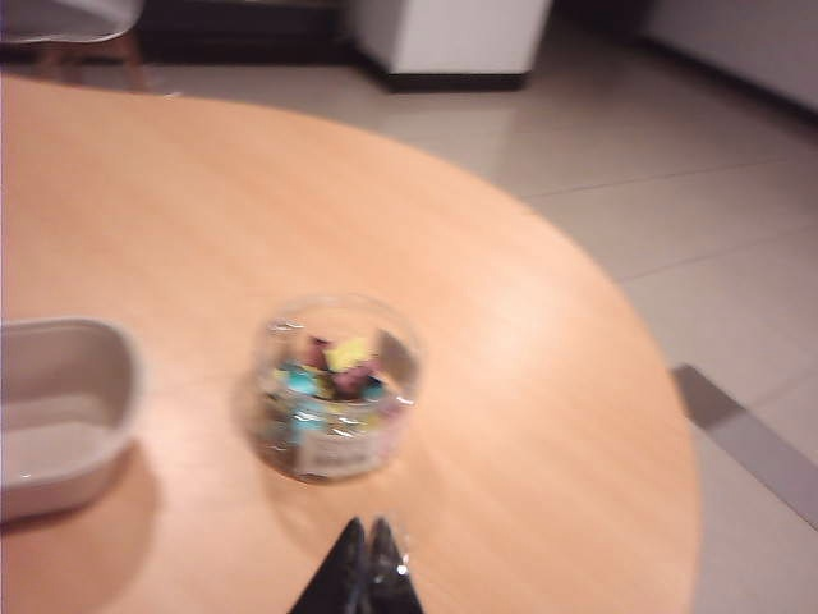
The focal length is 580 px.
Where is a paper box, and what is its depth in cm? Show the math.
Position in the image: (64, 409)
Edges: (68, 509), (71, 319)
Apparent size = √((71 − 68)² + (509 − 319)²) = 190 px
Real size ≈ 10.5 cm
Depth = focal length × real size / apparent size = 580 × 10.5 / 190 = 32.1 cm
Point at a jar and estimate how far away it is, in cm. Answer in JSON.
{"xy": [335, 383], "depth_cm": 35.7}
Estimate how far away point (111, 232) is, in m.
0.483
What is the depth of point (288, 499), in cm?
32.2
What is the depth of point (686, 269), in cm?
214.7
